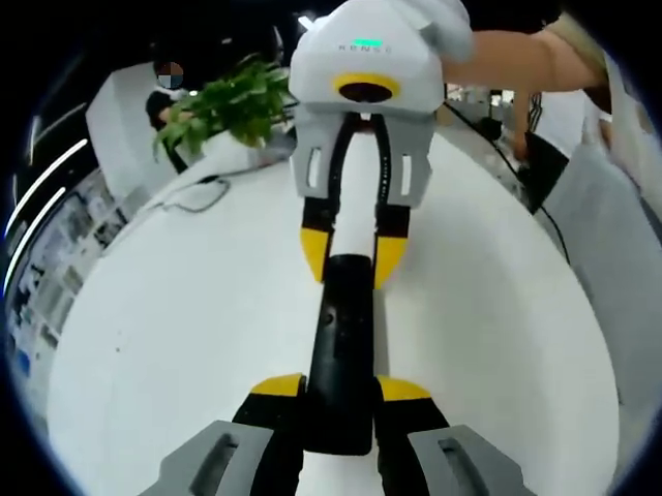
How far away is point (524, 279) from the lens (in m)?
0.167

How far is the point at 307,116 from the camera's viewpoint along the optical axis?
4.39 inches

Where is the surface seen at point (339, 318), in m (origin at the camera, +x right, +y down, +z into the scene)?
(-0.002, 0.032, 0.133)

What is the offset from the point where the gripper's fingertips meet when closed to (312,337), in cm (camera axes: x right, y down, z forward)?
(-2.1, 0.5, 4.3)

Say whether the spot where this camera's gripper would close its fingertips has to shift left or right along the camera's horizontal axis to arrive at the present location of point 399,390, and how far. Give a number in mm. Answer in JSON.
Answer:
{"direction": "right", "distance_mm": 28}

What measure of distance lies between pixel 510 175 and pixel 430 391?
8.764 feet

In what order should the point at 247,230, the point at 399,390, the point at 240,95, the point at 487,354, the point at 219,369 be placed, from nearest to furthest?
1. the point at 399,390
2. the point at 487,354
3. the point at 219,369
4. the point at 247,230
5. the point at 240,95

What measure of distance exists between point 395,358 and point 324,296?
0.069m

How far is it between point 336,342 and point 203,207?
44.5 cm

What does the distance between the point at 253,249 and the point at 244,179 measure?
30.5 cm

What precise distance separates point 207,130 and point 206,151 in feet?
0.496

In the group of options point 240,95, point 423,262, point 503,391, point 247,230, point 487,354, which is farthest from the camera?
point 240,95

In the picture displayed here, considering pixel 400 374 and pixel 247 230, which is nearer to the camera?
pixel 400 374

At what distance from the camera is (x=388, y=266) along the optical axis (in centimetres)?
15.4

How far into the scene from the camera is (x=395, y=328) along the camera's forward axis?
0.163 metres

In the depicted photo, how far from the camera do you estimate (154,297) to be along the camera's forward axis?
22.6cm

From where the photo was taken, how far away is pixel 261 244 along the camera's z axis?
0.263 meters

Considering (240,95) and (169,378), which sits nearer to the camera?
(169,378)

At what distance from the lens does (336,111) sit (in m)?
0.108

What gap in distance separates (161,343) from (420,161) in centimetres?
29.9

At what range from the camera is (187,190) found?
53.4 cm

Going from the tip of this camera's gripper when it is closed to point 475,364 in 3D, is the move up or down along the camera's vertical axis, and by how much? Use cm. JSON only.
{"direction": "down", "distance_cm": 2.1}

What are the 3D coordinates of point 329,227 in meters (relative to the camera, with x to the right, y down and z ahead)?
(-0.009, -0.026, 0.144)

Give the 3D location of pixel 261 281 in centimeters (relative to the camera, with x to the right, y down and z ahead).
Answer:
(-8.5, 1.5, 21.8)

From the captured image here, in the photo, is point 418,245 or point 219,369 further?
point 418,245

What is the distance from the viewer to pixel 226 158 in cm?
48.4

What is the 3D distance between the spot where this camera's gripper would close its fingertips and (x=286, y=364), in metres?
0.055
